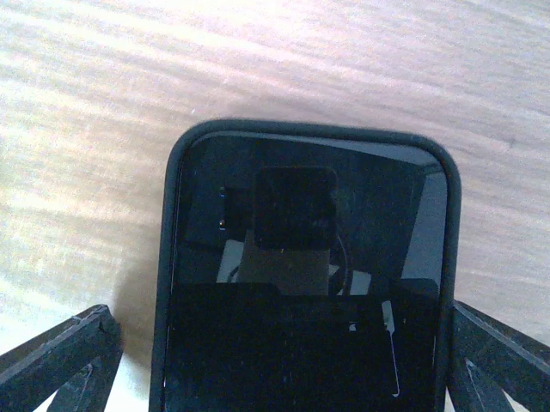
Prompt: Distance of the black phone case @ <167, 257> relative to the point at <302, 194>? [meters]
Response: Around 0.039 m, point to point.

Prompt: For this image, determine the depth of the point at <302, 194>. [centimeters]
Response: Approximately 8.8 cm.

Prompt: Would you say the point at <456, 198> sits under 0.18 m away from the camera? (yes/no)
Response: yes

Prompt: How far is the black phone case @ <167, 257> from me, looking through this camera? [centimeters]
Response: I'd say 8.9 cm.

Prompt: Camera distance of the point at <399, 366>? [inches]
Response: 3.5 in.

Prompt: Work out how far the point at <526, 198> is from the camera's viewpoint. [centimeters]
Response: Around 9.5 cm.

